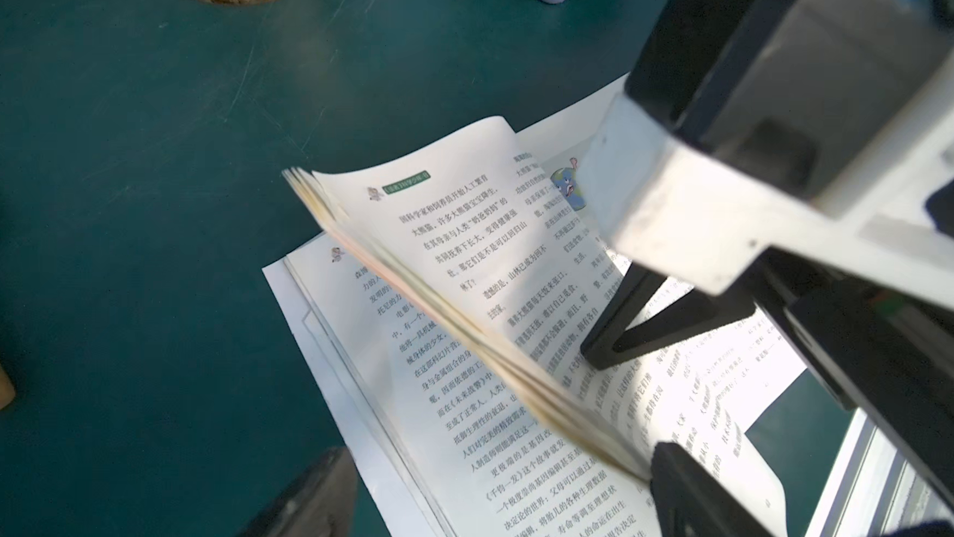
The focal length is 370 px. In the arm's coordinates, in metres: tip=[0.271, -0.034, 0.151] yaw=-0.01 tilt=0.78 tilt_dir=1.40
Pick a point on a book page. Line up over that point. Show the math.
Book page: at (465, 205)
Where the gripper would land: (471, 384)
Offset right in the picture ~ -0.008 m
Offset up in the picture ~ 0.107 m
Picture right, in the arm's axes = (cos(yaw), sin(yaw)) = (cos(-0.01), sin(-0.01)) = (1.000, -0.010)
Picture up, in the arm's axes = (-sin(yaw), cos(yaw)) = (0.010, 1.000)
Move = offset right * picture right + offset up * picture up = -0.008 * (1.000, -0.010) + 0.107 * (0.010, 1.000) = (-0.007, 0.107) m
New position = tip + move = (0.271, -0.034) + (-0.007, 0.107) = (0.264, 0.073) m
Length of the move = sqrt((-0.007)**2 + 0.107**2) = 0.107 m
Lined up to begin with (within 0.02 m)? 0.107 >= 0.02, so no
